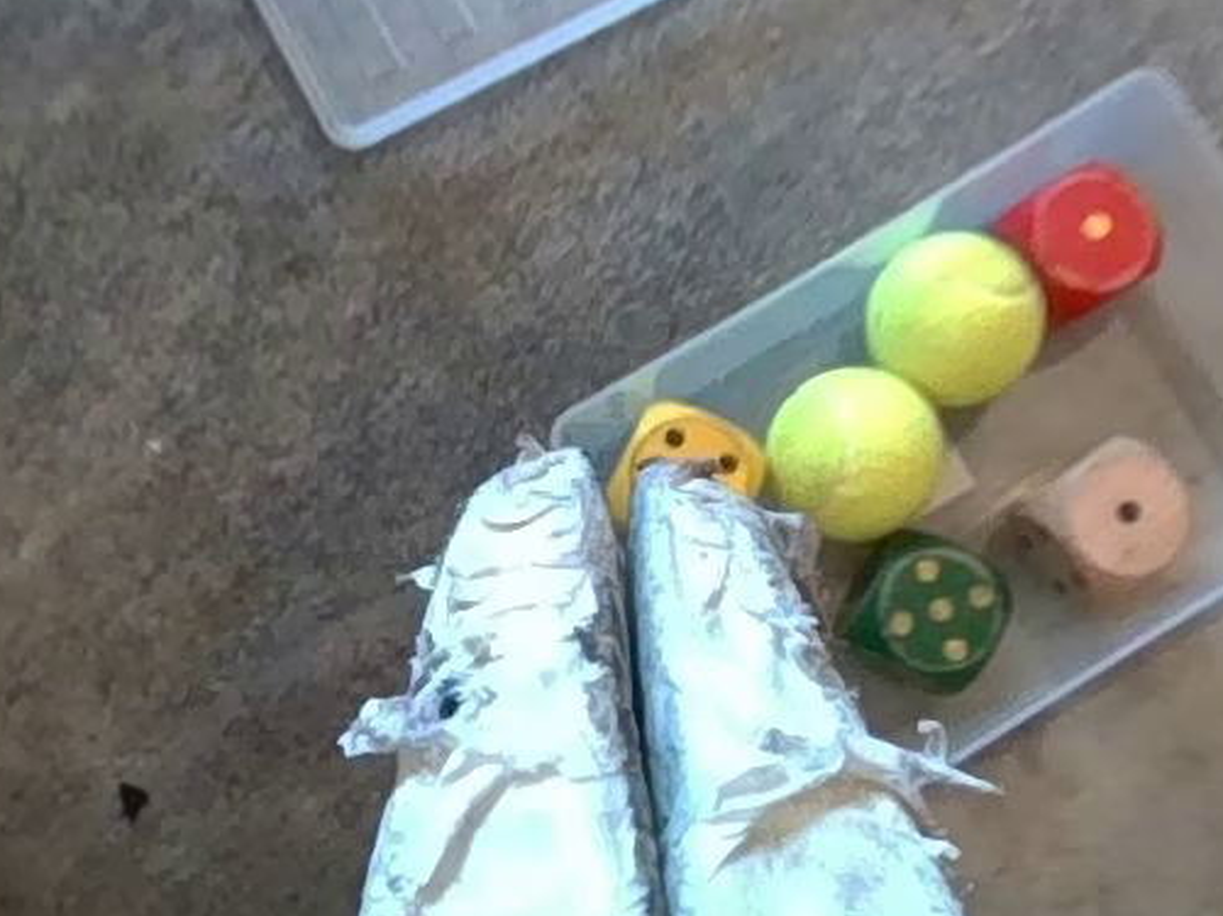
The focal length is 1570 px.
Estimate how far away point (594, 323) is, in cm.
64.4
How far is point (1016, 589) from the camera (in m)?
0.622
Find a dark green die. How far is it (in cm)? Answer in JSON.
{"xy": [923, 626], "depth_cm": 58.1}
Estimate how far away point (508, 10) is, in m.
0.652
